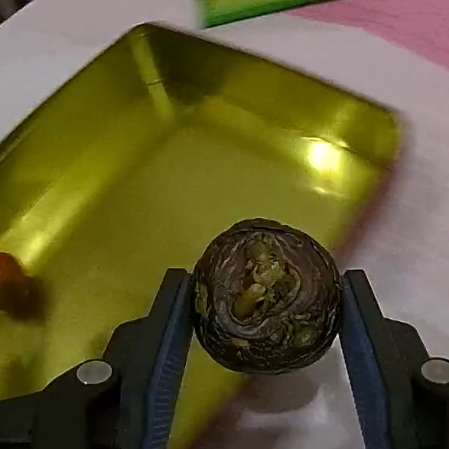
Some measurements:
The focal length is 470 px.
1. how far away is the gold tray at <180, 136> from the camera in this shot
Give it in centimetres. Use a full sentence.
From where the picture was taken, the gold tray at <180, 136> is about 27.1 centimetres away.
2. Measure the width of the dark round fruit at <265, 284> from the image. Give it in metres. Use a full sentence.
The breadth of the dark round fruit at <265, 284> is about 0.035 metres.
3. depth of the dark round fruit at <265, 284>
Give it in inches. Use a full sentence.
The distance from the camera to the dark round fruit at <265, 284> is 3.9 inches.
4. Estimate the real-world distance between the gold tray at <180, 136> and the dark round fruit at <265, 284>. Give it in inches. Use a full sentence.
Between the gold tray at <180, 136> and the dark round fruit at <265, 284>, the distance is 7.2 inches.
